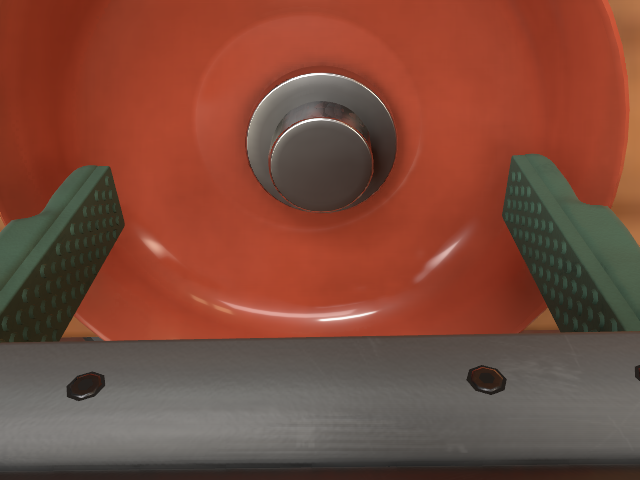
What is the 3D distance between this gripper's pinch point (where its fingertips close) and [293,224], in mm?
72

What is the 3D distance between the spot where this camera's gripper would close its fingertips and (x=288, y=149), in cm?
3.3

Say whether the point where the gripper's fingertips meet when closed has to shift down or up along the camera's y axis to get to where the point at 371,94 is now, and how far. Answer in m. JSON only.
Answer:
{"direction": "up", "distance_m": 0.036}

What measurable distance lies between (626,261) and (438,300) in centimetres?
11.9

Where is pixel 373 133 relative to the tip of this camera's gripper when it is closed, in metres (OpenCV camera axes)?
(0.022, -0.024, 0.041)

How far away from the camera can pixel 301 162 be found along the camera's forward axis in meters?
0.193

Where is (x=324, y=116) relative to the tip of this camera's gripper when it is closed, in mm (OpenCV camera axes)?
(4, -26, 22)

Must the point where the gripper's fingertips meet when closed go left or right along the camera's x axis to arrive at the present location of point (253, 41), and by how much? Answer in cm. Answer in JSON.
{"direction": "left", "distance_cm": 2.0}

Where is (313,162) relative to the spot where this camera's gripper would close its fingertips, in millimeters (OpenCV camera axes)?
(1, -12, 30)

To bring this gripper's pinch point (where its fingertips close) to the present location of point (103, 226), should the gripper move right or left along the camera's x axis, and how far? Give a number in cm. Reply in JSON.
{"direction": "left", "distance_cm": 5.6}

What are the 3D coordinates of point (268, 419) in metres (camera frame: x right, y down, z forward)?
(-0.006, 0.021, 0.067)

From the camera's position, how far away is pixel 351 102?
0.198 metres

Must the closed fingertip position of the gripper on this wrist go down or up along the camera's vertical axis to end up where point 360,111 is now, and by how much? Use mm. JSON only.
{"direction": "up", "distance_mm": 31}

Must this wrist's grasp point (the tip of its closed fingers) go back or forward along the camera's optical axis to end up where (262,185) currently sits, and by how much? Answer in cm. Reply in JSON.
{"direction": "forward", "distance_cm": 5.3}

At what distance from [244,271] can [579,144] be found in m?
0.135

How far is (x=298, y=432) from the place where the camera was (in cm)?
6.5

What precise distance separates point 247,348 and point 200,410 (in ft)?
0.037

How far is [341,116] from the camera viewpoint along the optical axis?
0.188 metres

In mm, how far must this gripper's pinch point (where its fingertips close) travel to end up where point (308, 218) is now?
70

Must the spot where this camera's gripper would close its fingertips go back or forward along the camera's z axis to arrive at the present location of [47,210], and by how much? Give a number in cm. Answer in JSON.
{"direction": "back", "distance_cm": 2.6}
